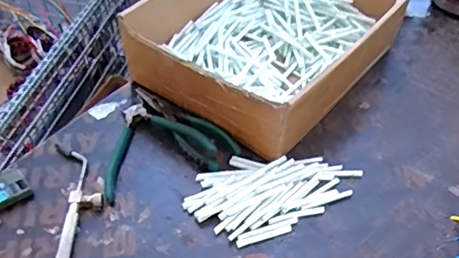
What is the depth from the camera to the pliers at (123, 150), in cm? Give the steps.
Edges: (102, 194), (213, 140)
Actual size across the line of sight: about 13.8 cm
Apparent size = sqrt((213 - 102)^2 + (194 - 140)^2) = 123 px
Focal length: about 460 px
Distance = focal length * actual size / apparent size = 460 * 13.8 / 123 = 51.6 cm
